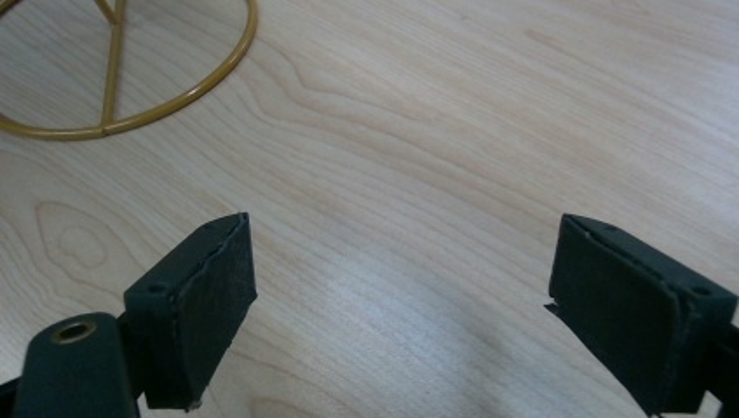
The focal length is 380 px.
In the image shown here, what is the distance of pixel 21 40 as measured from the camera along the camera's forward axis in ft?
0.695

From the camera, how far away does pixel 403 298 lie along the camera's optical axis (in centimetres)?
13.8

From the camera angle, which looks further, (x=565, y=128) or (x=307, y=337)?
(x=565, y=128)

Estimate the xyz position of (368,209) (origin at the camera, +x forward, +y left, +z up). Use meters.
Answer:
(0.156, 0.000, -0.001)

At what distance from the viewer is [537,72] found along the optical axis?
19.6 cm

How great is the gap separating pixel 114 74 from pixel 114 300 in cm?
12.5

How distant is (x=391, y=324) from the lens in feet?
0.439

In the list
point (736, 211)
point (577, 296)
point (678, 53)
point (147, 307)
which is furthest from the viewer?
point (678, 53)

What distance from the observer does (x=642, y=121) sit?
17.9cm

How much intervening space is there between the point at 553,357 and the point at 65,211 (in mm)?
198

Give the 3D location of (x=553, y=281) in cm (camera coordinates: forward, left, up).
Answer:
(9.7, -4.7, -1.9)

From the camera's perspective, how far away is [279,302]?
138mm

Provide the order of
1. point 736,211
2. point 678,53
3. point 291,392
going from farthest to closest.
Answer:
point 678,53 → point 736,211 → point 291,392

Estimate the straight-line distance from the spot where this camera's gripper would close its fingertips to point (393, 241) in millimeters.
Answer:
38

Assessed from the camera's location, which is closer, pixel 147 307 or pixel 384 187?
pixel 147 307

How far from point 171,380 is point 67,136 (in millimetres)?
164

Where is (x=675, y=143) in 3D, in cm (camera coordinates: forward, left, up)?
(17.2, -14.0, 3.0)

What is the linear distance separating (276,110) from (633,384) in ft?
0.553

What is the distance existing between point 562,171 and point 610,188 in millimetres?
21

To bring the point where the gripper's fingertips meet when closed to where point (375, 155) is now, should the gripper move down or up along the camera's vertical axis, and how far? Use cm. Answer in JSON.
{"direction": "up", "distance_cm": 3.0}

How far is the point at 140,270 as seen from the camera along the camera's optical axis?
14.4cm

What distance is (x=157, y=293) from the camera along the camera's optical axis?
0.202 feet

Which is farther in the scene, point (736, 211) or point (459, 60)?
point (459, 60)

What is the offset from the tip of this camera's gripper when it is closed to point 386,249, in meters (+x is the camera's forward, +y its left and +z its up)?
(0.035, 0.002, -0.010)

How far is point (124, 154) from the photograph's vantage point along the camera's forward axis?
6.78 inches

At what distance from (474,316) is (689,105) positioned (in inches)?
6.13

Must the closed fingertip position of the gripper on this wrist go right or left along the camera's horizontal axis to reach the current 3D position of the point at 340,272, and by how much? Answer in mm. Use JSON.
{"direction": "left", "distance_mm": 19}
